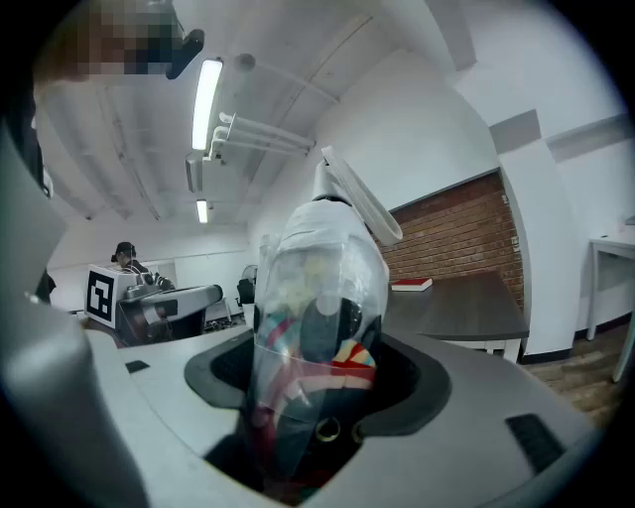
> point (217, 239) further from lens than point (244, 383)
Yes.
> Please tell me whether point (450, 262) or point (216, 307) is farther from the camera.
Point (216, 307), it's more distant.
> depth of point (402, 322)
Measure in centimeters.
59.8 centimetres or so.
